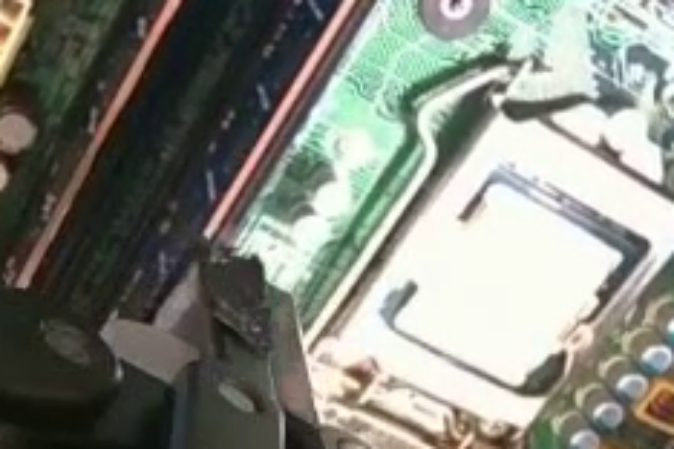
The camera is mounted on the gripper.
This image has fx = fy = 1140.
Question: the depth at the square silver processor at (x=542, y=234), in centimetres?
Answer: 20.7 cm.

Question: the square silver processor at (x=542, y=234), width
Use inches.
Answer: Somewhere near 2.2 in.

